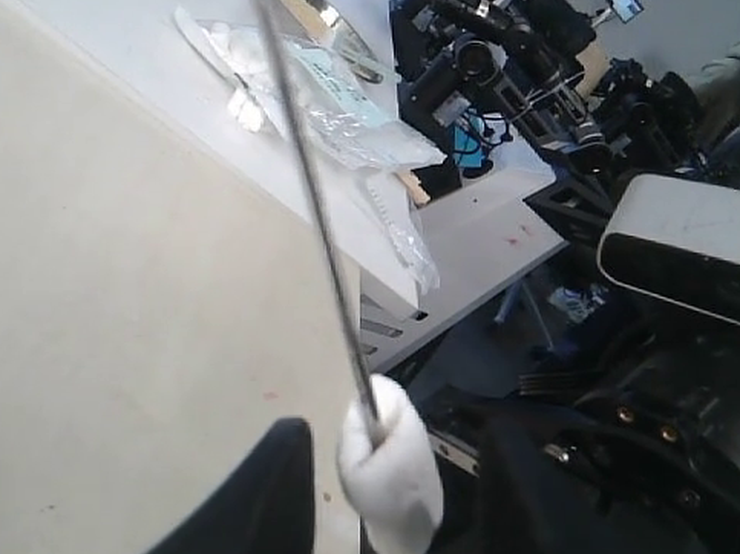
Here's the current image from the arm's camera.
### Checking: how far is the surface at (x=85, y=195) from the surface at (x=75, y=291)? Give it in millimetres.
My estimate is 93 mm.

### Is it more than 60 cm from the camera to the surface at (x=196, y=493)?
no

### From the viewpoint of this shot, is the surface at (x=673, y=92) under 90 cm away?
no

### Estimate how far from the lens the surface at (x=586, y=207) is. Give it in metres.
1.571 m or so.

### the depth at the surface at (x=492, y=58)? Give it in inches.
The camera is 49.4 in from the surface at (x=492, y=58).

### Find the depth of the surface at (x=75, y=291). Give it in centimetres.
It's roughly 45.5 cm from the lens.

